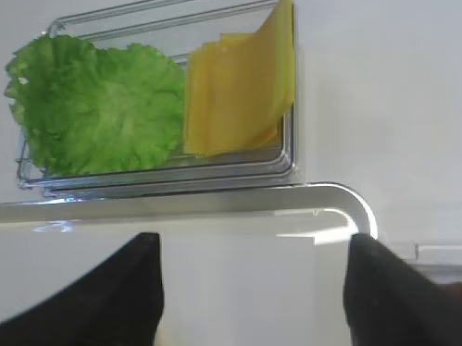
In the photo, does the lettuce at pixel [95, 109] appear to the left of the hand?
Options: No | Yes
=> Yes
How far does the camera sit from the lettuce at pixel [95, 109]?
Options: 35 cm | 19 cm | 66 cm
=> 35 cm
